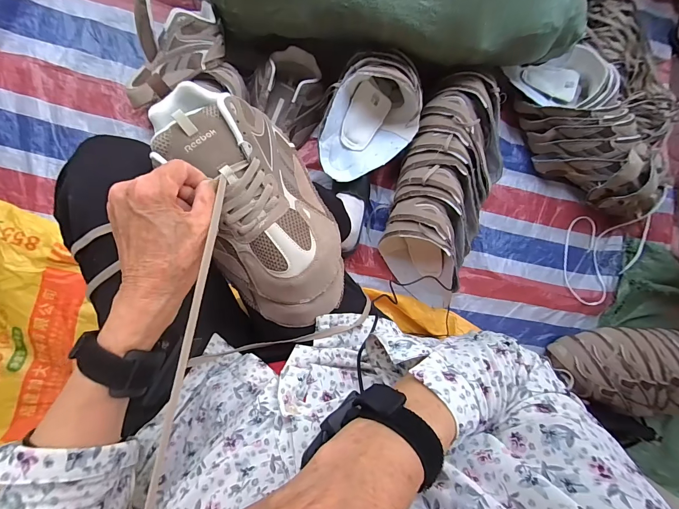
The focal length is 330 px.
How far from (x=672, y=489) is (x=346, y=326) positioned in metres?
1.28

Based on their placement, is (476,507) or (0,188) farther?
(0,188)

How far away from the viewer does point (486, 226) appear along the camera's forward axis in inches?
34.62

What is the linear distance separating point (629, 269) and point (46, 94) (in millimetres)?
1478

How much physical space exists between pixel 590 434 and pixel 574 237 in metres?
0.86

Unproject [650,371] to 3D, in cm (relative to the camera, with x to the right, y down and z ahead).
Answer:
(73.1, 27.4, 76.7)

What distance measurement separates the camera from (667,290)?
900mm

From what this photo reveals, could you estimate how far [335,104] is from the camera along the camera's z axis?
0.66 meters

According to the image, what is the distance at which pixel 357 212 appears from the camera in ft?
2.50

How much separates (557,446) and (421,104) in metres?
0.63

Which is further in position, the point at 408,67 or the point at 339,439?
the point at 408,67

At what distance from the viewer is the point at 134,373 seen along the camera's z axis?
0.24 meters

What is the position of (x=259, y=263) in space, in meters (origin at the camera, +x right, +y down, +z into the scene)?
(-0.082, 0.010, 0.336)

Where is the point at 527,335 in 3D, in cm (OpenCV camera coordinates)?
(51.3, 22.3, 89.2)

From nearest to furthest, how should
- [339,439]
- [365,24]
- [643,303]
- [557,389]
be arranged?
[339,439]
[557,389]
[365,24]
[643,303]

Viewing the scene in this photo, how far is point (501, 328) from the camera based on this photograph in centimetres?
87.3

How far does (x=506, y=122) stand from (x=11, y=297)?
1.18 metres

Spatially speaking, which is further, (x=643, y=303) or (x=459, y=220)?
(x=643, y=303)

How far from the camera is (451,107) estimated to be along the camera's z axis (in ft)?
2.27

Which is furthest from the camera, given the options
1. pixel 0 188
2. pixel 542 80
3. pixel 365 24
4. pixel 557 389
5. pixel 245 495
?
pixel 542 80

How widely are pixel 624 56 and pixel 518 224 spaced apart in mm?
477

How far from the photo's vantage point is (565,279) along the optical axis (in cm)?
91.1

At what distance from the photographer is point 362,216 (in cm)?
78.6
